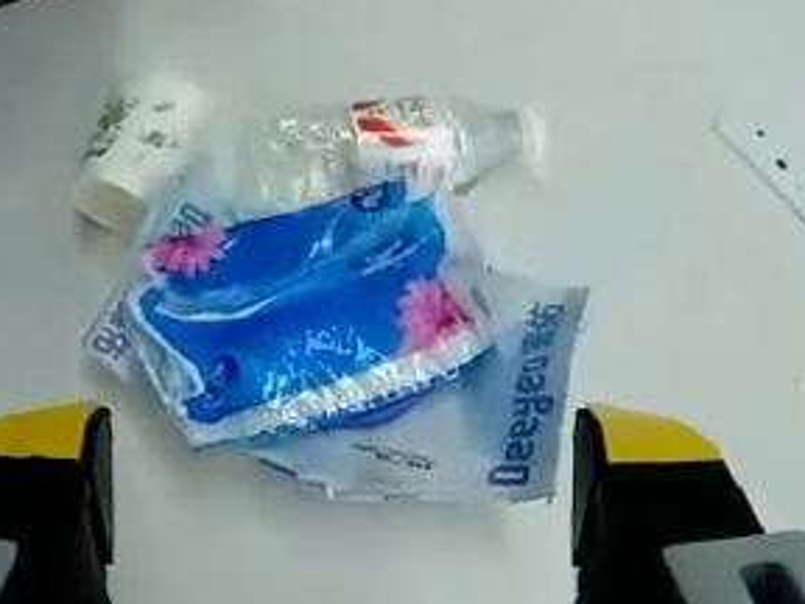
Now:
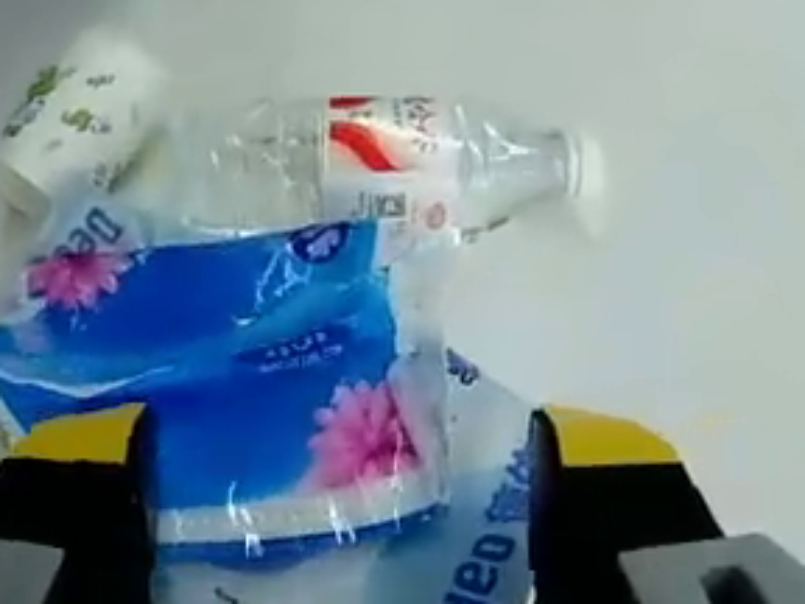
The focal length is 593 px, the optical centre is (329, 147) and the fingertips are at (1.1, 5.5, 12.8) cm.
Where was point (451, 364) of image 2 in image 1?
[481, 259]
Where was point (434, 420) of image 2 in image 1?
[476, 297]
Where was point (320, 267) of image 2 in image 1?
[374, 212]
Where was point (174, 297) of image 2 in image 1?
[272, 252]
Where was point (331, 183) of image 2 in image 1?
[364, 160]
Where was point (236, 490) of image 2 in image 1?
[354, 365]
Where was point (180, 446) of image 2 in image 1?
[309, 342]
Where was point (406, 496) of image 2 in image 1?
[469, 346]
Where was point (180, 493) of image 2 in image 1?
[312, 377]
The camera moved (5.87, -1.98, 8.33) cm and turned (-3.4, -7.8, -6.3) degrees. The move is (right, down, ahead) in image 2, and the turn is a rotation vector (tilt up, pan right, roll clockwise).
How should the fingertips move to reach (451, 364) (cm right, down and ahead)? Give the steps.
Match in image 1: (481, 259)
Lens distortion: small
Corrected for the turn = (481, 259) rotated by (3.4, 7.8, 6.3) degrees = (556, 248)
Disparity in y = 248 - 364 = -116 px
Pixels from centre = 248 - 147 = 101 px
Depth = (focal length · move down - pixels from centre · move ahead) / disparity = (593 · (-1.98) - 101 · 8.33) / (-116) = (-1174.14 - 841.33) / (-116) = -2015.47 / (-116) = 17.4 cm
Right of the camera ≈ 3.8 cm
Down from the camera ≈ 6.8 cm
Offset = (right, down, depth) - fingertips = (3.8, 6.8, 17.4) - (1.1, 5.5, 12.8) = (2.7, 1.3, 4.6) cm
Between the fingers? no
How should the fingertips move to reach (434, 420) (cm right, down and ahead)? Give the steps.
Match in image 1: (476, 297)
Lens distortion: too large to triangulate
Estimated depth ≈ 15.2 cm
Right of the camera ≈ 3.0 cm
Down from the camera ≈ 7.7 cm
Offset = (right, down, depth) - fingertips = (3.0, 7.7, 15.2) - (1.1, 5.5, 12.8) = (1.9, 2.2, 2.4) cm
Between the fingers? no
